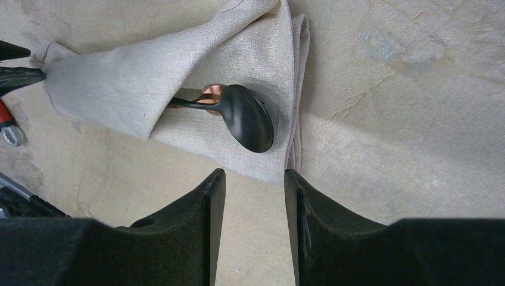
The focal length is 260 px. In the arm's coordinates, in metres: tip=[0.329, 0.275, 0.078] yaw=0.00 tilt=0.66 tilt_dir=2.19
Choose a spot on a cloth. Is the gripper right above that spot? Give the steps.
Cloth: at (112, 87)
Where the gripper would land: (274, 154)
Error right in the picture ≈ -0.139 m
Error up in the picture ≈ 0.038 m
Picture right, in the arm's axes = (cos(yaw), sin(yaw)) = (cos(0.00), sin(0.00)) = (1.000, 0.000)
Picture up, in the arm's axes = (-sin(yaw), cos(yaw)) = (0.000, 1.000)
Move = error right * picture right + error up * picture up = -0.139 * (1.000, 0.000) + 0.038 * (0.000, 1.000) = (-0.139, 0.038) m
New position = tip + move = (0.329, 0.275) + (-0.139, 0.038) = (0.190, 0.313) m
Distance to move = sqrt((-0.139)^2 + 0.038^2) = 0.144 m
Lined up (within 0.02 m)? 0.144 >= 0.02, so no
